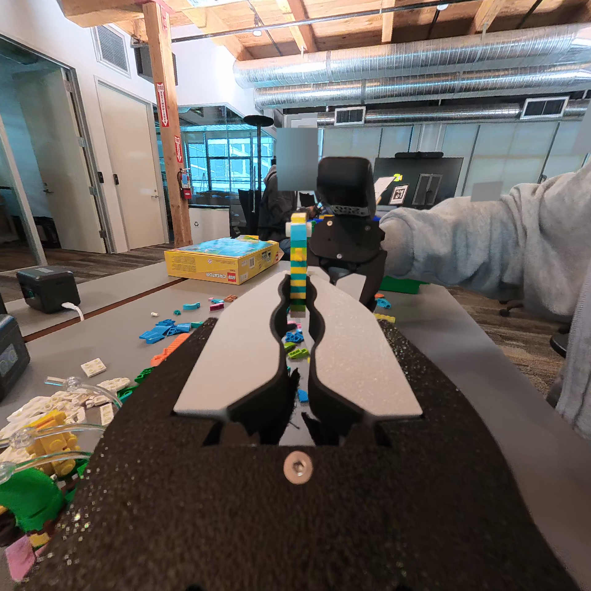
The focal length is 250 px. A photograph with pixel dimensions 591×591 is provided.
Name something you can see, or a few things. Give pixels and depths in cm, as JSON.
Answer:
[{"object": "grey table", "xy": [105, 339], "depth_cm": 32.1}, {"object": "yellow box", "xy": [220, 260], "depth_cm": 54.0}]

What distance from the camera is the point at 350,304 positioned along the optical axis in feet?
0.34

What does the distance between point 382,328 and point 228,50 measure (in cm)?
572.4

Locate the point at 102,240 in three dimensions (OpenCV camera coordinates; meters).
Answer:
(-3.052, -0.872, 3.912)

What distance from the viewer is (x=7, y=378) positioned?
226 mm

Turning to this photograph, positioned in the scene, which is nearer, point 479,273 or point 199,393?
point 199,393

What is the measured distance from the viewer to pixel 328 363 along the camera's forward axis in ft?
0.25

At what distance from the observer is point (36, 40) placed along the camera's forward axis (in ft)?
9.18

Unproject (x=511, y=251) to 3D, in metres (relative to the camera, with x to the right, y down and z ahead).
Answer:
(0.280, -0.057, 0.321)

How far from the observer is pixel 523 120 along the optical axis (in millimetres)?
4987

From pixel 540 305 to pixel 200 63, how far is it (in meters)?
5.65

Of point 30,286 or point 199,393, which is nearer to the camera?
point 199,393

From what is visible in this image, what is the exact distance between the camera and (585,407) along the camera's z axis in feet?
0.70

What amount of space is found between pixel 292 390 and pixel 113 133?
16.878 ft

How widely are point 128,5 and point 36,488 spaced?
4.63 metres

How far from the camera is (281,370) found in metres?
0.07

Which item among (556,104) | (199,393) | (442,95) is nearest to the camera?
(199,393)

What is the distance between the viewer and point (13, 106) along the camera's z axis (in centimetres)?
338.7
